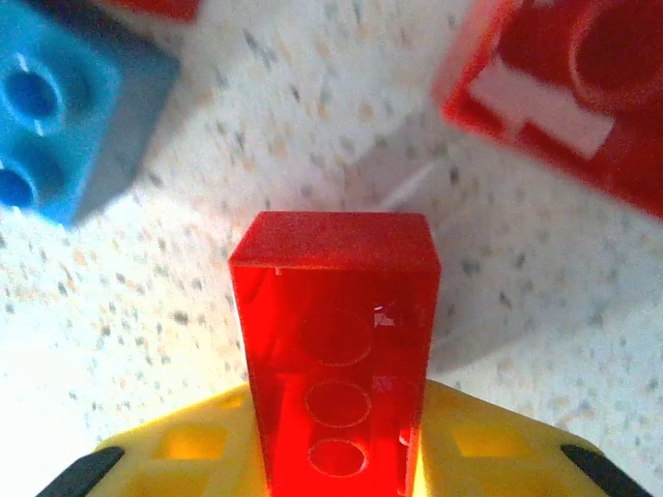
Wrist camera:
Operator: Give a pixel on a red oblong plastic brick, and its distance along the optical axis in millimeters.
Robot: (334, 312), 66 mm
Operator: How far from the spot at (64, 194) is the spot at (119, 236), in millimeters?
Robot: 27 mm
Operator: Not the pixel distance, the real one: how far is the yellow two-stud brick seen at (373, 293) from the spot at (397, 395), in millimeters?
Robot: The camera can't see the yellow two-stud brick from here.
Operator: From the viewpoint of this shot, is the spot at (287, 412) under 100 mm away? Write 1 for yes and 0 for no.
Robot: 1
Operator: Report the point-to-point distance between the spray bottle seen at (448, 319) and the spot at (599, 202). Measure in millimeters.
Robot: I don't see any spray bottle in this image.
